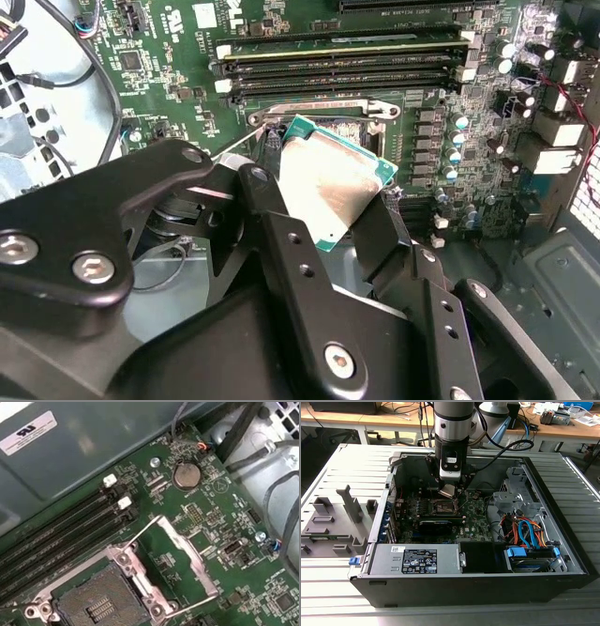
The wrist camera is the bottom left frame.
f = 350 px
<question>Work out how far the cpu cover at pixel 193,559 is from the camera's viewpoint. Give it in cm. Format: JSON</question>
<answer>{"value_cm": 26.8}</answer>
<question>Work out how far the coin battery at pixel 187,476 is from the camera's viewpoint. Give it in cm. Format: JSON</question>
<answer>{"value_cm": 27.1}</answer>
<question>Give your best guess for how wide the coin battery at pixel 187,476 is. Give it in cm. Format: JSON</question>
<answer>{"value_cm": 2.2}</answer>
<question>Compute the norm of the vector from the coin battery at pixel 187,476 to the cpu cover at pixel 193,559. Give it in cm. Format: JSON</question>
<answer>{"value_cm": 6.5}</answer>
